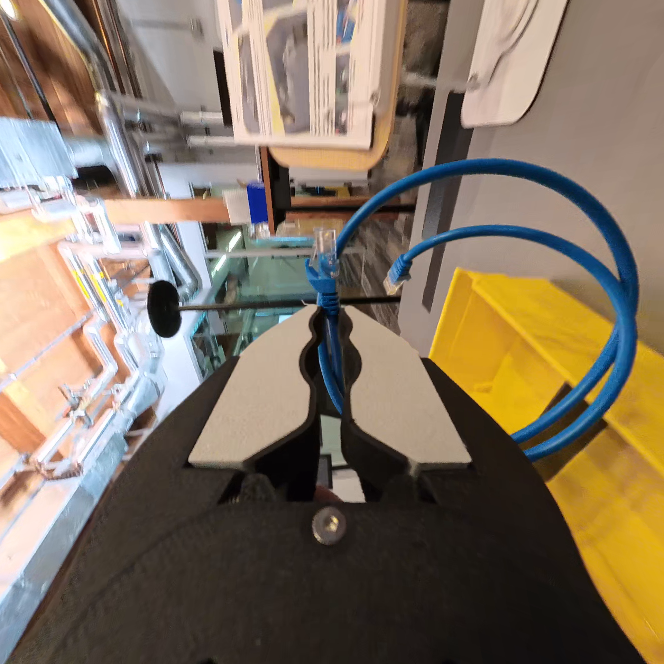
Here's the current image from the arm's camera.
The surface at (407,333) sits 75.3 cm from the camera.
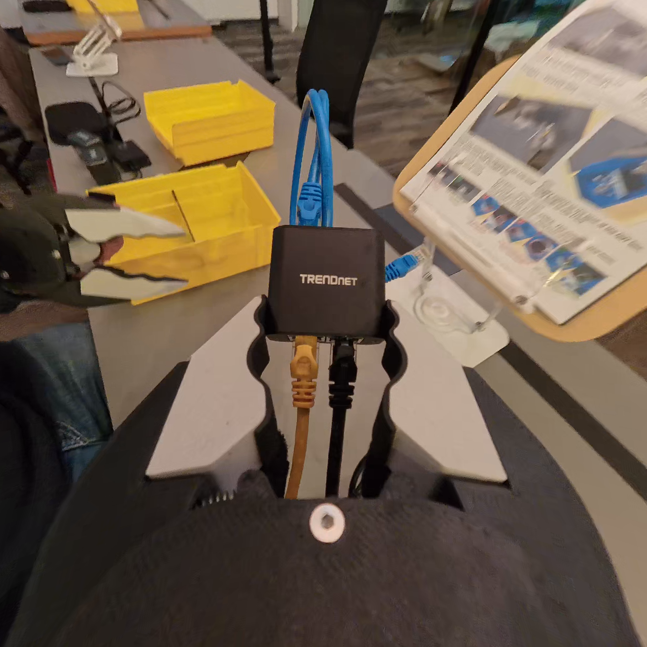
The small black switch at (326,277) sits 12.6 cm from the camera.
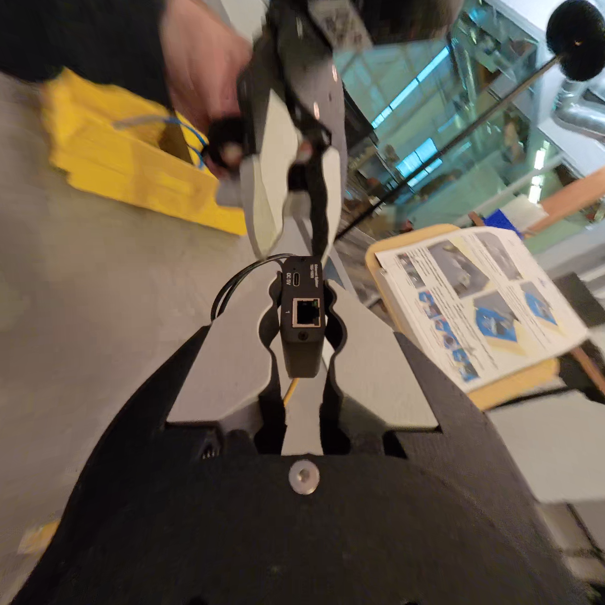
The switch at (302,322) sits 12.0 cm from the camera.
